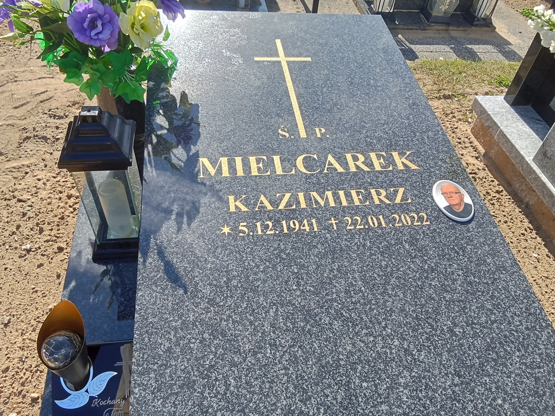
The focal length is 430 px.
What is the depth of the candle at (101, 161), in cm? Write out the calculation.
Endpoints: (93, 106), (107, 259)
True size ~ 32.6 cm
Size in the image = sqrt((107 - 93)**2 + (259 - 106)**2) = 154 px
Depth = focal length * true size / size in the image = 430 * 32.6 / 154 = 91.0 cm
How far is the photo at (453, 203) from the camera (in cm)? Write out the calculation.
Endpoints: (438, 181), (468, 220)
True size ~ 11.6 cm
Size in the image = sqrt((468 - 438)**2 + (220 - 181)**2) = 49 px
Depth = focal length * true size / size in the image = 430 * 11.6 / 49 = 101.8 cm
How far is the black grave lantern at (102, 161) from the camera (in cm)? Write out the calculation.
Endpoints: (93, 106), (107, 259)
True size ~ 32.6 cm
Size in the image = sqrt((107 - 93)**2 + (259 - 106)**2) = 154 px
Depth = focal length * true size / size in the image = 430 * 32.6 / 154 = 91.0 cm
